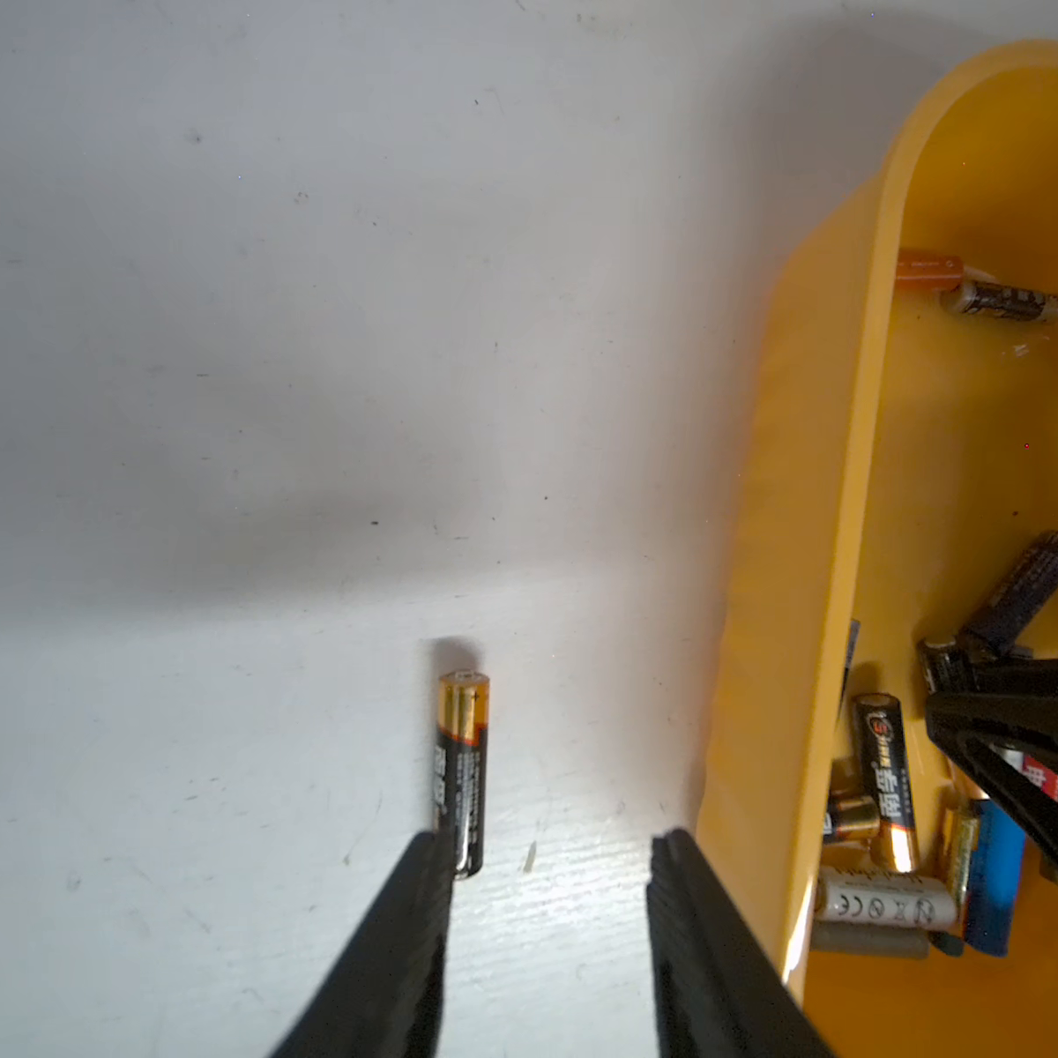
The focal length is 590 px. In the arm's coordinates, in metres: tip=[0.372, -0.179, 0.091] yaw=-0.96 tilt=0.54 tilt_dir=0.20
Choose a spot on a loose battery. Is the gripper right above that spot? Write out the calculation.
Loose battery: at (463, 765)
Spot straight below the gripper: (497, 725)
Error right in the image ~ -0.009 m
Error up in the image ~ -0.008 m
Image right, in the arm's axes = (cos(yaw), sin(yaw)) = (cos(-0.96), sin(-0.96)) = (0.574, -0.819)
Image up, in the arm's axes = (-sin(yaw), cos(yaw)) = (0.819, 0.574)
Move = error right * image right + error up * image up = -0.009 * (0.574, -0.819) + (-0.008) * (0.819, 0.574) = (-0.012, 0.003) m
Goal = tip + move = (0.372, -0.179) + (-0.012, 0.003) = (0.360, -0.176) m
Distance to move = sqrt((-0.012)**2 + 0.003**2) = 0.012 m
Lined up (within 0.02 m)? 0.012 < 0.02, so yes
